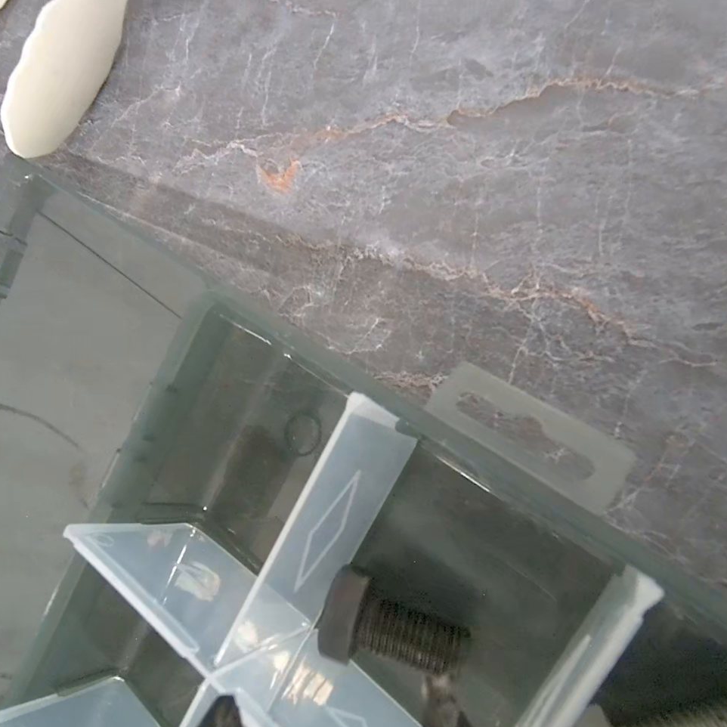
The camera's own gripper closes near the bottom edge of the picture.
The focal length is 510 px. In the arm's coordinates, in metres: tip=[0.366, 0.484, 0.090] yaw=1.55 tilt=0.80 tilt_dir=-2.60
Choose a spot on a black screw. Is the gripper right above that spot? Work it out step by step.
Black screw: pixel (368, 622)
Spot straight below the gripper: (423, 656)
Error right in the picture ≈ -0.015 m
Error up in the picture ≈ 0.009 m
Picture right, in the arm's axes = (cos(yaw), sin(yaw)) = (cos(1.55), sin(1.55)) = (0.021, 1.000)
Picture up, in the arm's axes = (-sin(yaw), cos(yaw)) = (-1.000, 0.021)
Move = error right * picture right + error up * picture up = -0.015 * (0.021, 1.000) + 0.009 * (-1.000, 0.021) = (-0.009, -0.015) m
Target = tip + move = (0.366, 0.484) + (-0.009, -0.015) = (0.357, 0.469) m
Length of the move = sqrt((-0.009)^2 + (-0.015)^2) = 0.017 m
Lined up (within 0.02 m)? 0.017 < 0.02, so yes
